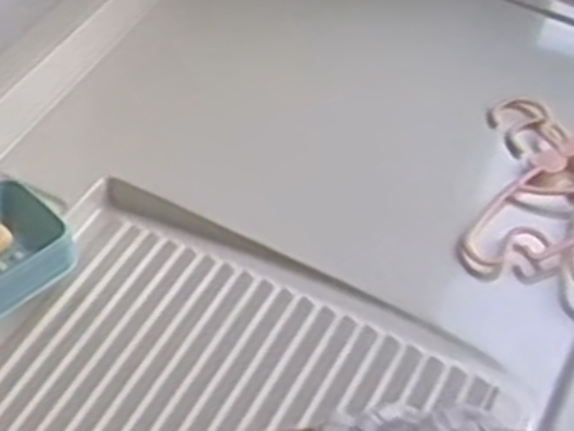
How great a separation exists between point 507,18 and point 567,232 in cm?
28.9

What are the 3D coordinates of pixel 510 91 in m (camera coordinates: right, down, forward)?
(0.249, -0.139, 1.207)

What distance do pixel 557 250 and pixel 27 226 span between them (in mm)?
405

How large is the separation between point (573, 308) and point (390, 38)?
43.7 centimetres

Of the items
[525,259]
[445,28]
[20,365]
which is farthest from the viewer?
[445,28]

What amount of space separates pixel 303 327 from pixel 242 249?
7.8 cm

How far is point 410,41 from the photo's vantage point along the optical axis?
1167 mm

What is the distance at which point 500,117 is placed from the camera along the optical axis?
93.0 cm

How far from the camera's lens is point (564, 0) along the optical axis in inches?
41.45

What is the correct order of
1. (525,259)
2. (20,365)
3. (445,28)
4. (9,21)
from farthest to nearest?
(9,21)
(445,28)
(525,259)
(20,365)

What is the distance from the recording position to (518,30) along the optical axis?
109.1 centimetres

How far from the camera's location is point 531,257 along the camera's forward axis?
84.5cm

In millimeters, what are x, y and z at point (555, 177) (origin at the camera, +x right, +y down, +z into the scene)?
(222, -32, 898)

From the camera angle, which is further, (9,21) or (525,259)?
(9,21)

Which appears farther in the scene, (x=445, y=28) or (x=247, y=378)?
(x=445, y=28)

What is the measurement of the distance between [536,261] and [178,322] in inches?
11.17

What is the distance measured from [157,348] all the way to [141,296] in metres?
0.045

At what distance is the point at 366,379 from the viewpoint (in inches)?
30.83

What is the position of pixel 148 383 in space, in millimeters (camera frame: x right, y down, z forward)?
(-103, 124, 779)

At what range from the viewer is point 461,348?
2.578 ft

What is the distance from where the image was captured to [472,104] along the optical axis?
4.039 feet

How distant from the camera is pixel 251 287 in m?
0.795
